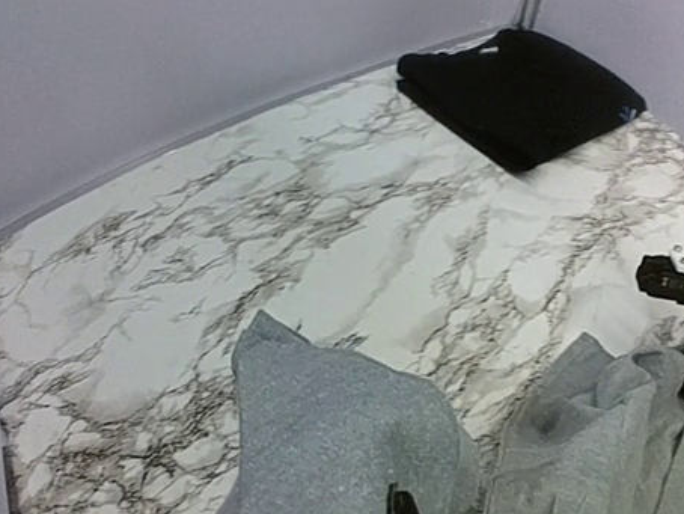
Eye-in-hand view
Tell me the distance from the viewpoint to the point at column 473, row 332.
Options: 16.6 inches | 36.0 inches | 78.1 inches
Answer:
16.6 inches
Tell me the distance from the viewpoint to the point at column 442, row 142.
Options: 13.0 inches | 22.5 inches | 7.5 inches | 4.3 inches
Answer:
22.5 inches
Tell me the distance from the viewpoint to the point at column 285, row 35.
Options: 22.8 inches | 34.2 inches
Answer:
22.8 inches
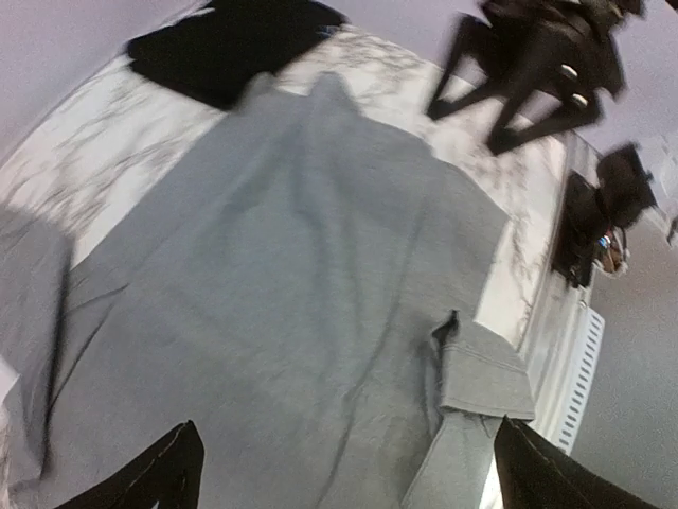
Tell me the distance from the viewpoint to the point at column 58, row 306.
Options: 11.5 inches | 18.1 inches
Answer:
11.5 inches
Tell me the distance from the viewpoint to the point at column 79, row 121.
Options: 9.8 inches | 14.8 inches
Answer:
14.8 inches
Tell me the distance from the viewpoint to the point at column 267, row 376.
Options: 12.1 inches | 7.7 inches | 18.9 inches
Answer:
12.1 inches
